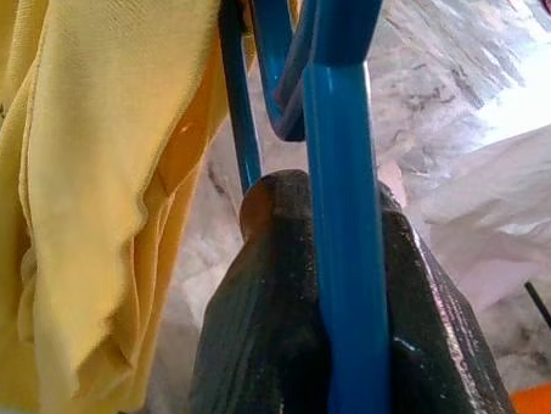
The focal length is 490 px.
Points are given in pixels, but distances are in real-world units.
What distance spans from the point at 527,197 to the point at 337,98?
0.67 m

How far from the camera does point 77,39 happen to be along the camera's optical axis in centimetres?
11.4

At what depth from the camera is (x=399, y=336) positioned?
2.37 inches

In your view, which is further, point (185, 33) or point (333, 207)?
point (185, 33)

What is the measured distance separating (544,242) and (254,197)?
691 mm

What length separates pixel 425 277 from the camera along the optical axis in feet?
0.22

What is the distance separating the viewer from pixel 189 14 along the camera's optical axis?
0.316 feet

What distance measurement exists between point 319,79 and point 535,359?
125.5 cm

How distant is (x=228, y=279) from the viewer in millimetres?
74

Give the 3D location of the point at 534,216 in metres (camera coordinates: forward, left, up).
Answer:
(0.656, -0.343, -0.012)

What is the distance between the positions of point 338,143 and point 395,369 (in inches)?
1.10

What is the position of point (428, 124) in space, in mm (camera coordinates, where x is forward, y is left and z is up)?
(1419, -437, 235)

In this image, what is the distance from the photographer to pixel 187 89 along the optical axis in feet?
0.36

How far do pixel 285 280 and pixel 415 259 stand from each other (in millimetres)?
19

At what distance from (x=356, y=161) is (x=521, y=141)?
26.05 inches

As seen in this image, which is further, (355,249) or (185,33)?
(185,33)

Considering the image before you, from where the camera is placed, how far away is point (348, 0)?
6.0 centimetres

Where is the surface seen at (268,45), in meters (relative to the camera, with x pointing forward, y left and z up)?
(0.090, 0.001, 0.029)

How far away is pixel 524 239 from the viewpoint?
2.241 ft

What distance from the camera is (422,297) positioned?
0.06 metres

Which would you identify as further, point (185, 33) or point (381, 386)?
point (185, 33)
